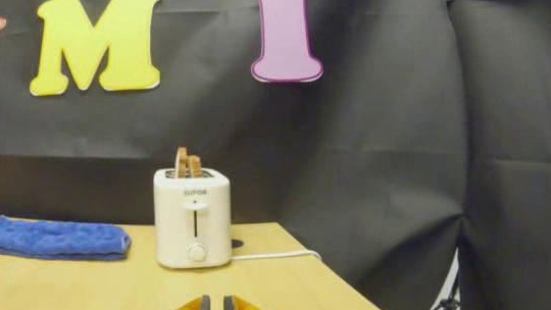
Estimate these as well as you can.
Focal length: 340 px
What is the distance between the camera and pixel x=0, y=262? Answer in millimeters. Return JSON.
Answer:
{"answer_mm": 389}
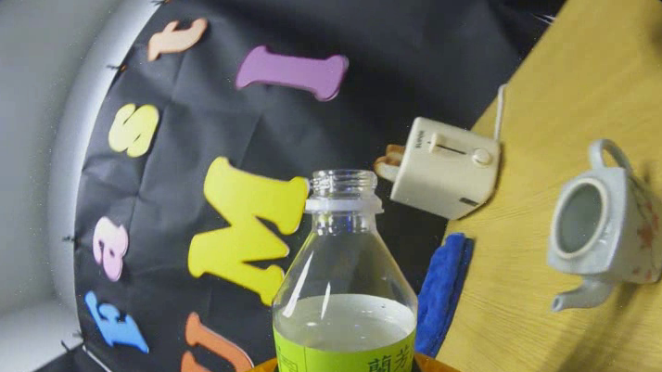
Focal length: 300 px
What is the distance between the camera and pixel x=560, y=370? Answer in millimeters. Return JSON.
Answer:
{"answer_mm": 115}
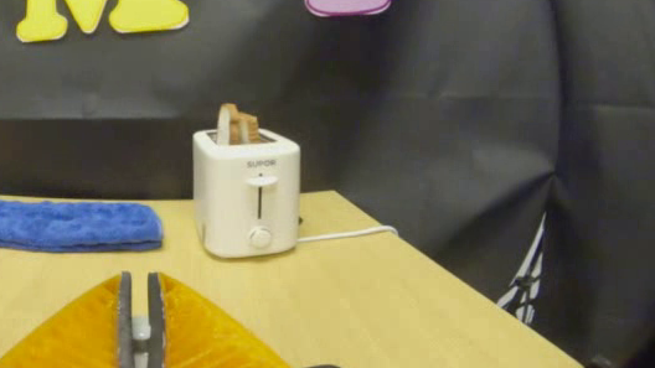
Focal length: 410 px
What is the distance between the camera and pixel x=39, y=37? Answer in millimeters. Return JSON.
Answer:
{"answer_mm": 540}
